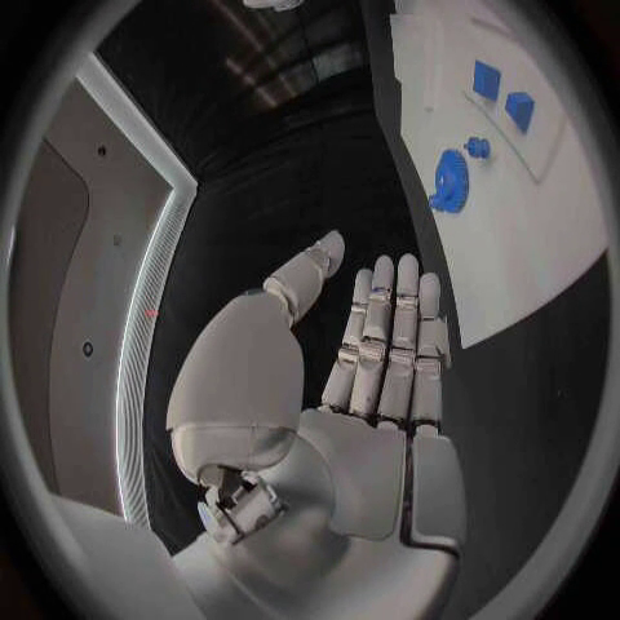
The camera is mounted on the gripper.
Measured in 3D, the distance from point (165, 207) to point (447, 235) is 157 cm.
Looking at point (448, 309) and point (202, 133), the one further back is point (202, 133).
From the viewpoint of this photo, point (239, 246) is 78 cm away.
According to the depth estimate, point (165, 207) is 96 cm from the camera.
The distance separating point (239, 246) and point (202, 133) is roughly 69 cm.
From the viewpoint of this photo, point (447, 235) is 18 cm away.
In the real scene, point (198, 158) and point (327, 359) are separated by 131 cm, point to point.
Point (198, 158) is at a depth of 89 cm.
